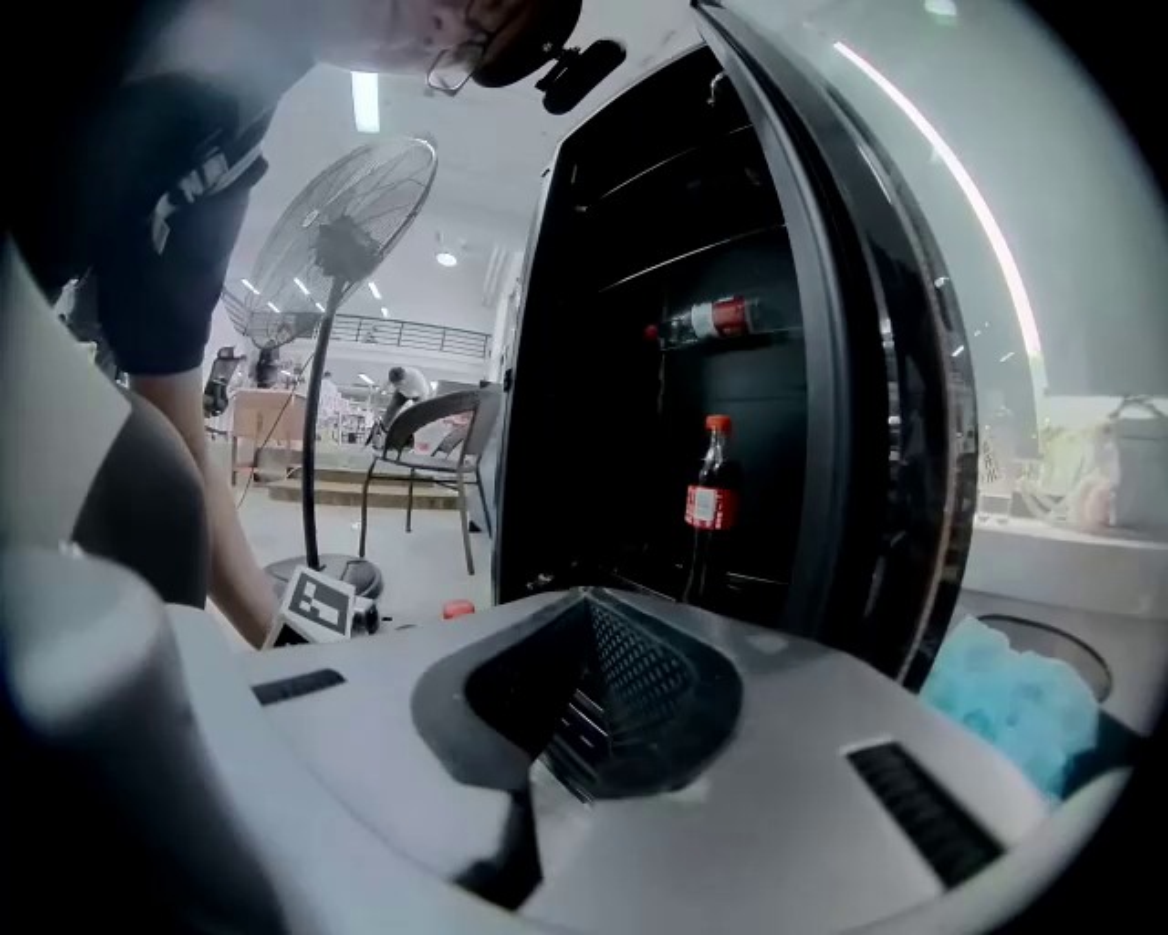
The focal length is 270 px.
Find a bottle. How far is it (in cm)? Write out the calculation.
Location: (712, 504)
Endpoints: (687, 508), (734, 514)
Span in pixels = sqrt((734 - 687)**2 + (514 - 508)**2) = 47 px
True span ~ 5.2 cm
Depth = focal length * true span / span in pixels = 270 * 5.2 / 47 = 29.9 cm
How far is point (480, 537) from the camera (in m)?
1.536
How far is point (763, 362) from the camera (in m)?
0.406
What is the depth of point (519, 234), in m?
2.691
